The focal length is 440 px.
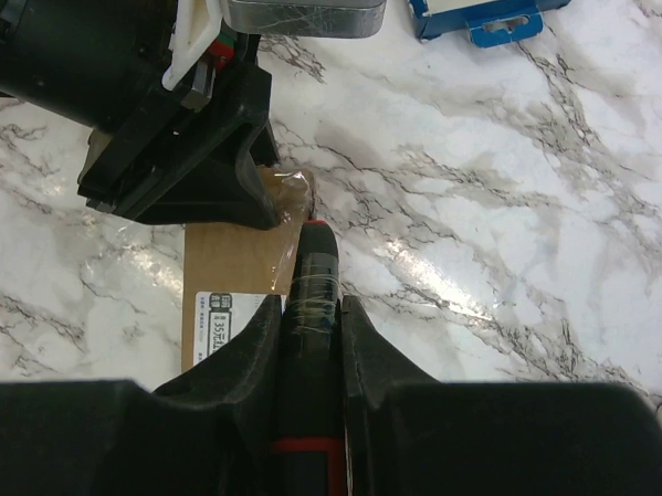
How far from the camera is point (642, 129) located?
0.325 meters

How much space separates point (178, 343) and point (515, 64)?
328 millimetres

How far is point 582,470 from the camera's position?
0.030 metres

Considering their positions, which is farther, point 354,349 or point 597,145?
point 597,145

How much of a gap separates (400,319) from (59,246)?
0.858 feet

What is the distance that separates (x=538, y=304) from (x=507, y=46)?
7.68 inches

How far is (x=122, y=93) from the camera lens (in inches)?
5.75

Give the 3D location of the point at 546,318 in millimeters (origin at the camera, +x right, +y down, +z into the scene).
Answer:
(166, 54, 331)

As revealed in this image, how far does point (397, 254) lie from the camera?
32.6cm

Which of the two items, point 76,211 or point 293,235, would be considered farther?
point 76,211

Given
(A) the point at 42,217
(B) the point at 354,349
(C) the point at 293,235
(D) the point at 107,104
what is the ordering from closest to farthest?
1. (B) the point at 354,349
2. (D) the point at 107,104
3. (C) the point at 293,235
4. (A) the point at 42,217

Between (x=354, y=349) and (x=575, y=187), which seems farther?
(x=575, y=187)

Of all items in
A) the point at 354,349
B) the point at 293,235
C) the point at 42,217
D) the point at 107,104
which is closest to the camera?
the point at 354,349

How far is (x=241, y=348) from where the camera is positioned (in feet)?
0.319

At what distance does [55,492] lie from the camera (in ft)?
0.096

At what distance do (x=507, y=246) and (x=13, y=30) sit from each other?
1.016ft

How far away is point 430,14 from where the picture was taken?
0.939ft

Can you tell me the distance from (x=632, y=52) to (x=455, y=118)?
0.143 m

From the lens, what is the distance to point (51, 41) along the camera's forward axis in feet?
0.429

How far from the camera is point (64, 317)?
325 millimetres

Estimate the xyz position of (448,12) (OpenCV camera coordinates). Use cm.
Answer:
(7.8, -15.8, 28.8)

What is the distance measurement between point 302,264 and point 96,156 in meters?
0.090

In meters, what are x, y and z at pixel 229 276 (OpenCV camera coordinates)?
(-0.059, 0.017, 0.252)
